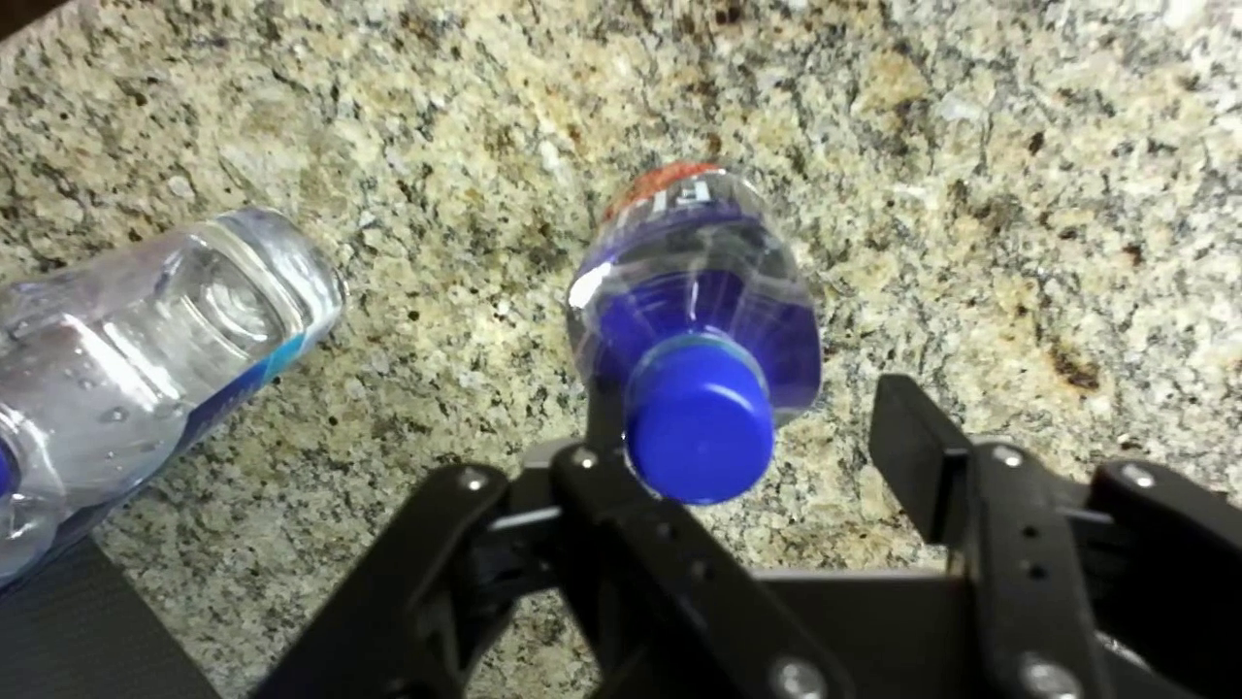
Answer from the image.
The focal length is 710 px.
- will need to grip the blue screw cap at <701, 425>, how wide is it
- 2.8cm
